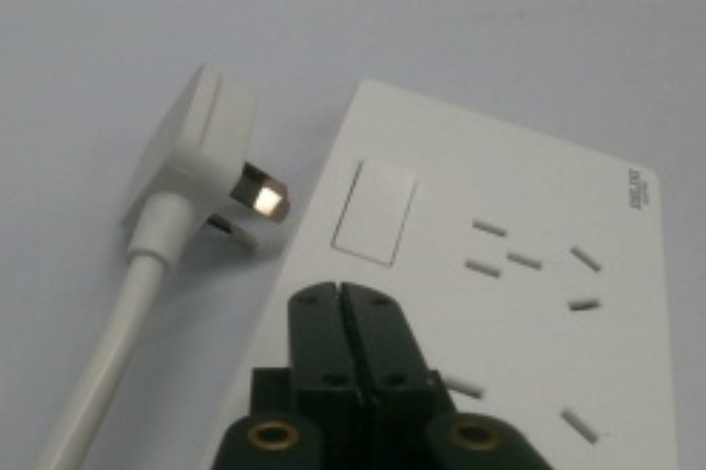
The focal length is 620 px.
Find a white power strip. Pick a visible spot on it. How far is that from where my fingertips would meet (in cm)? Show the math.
Where the fingertips would meet: pixel (326, 343), depth ≈ 11.4 cm
White power strip: pixel (476, 217), depth ≈ 14.5 cm
Ahead = object depth − fingertip depth = 14.5 − 11.4 = 3.1 cm
Right of the fingertips ≈ 3.8 cm
Down from the fingertips ≈ -2.7 cm
Total distance = √(ahead² + right² + down²) = √(3.1² + 3.8² + (-2.7)²) = 5.6 cm
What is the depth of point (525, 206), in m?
0.149
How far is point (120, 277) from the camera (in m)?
0.152
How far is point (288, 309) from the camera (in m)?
0.097
